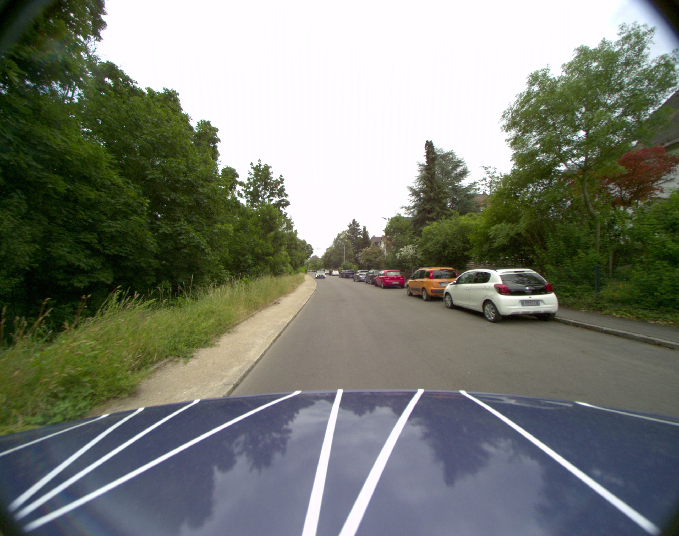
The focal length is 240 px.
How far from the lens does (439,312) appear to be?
8.67 meters

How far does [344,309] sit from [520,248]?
951 centimetres

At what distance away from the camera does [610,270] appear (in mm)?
9289

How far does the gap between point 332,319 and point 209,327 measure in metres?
3.85

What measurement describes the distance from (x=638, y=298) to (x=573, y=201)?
6378mm

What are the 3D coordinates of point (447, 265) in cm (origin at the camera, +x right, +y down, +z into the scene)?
(796, -38, 1772)

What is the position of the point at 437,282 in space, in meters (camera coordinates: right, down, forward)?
(4.22, 0.52, 10.41)

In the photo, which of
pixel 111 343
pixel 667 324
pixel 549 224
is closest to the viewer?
pixel 111 343

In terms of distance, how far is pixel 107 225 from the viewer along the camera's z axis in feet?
23.6

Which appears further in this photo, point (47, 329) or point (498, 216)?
point (498, 216)

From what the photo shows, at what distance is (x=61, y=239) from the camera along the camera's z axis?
668 centimetres

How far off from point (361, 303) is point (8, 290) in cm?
999

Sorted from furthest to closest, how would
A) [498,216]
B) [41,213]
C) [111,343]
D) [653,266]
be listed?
[498,216], [653,266], [41,213], [111,343]

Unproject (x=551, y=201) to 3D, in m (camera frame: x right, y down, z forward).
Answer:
(7.20, -2.38, 8.17)

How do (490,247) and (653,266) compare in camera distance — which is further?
(490,247)

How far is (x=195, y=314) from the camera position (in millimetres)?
5279

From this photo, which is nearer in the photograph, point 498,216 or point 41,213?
point 41,213

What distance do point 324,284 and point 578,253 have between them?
805 inches

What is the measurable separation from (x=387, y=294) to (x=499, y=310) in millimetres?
9003

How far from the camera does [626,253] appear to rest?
957 centimetres

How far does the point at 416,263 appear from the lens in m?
25.2

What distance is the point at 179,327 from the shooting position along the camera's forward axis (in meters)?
4.97

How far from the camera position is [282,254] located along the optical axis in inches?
1039
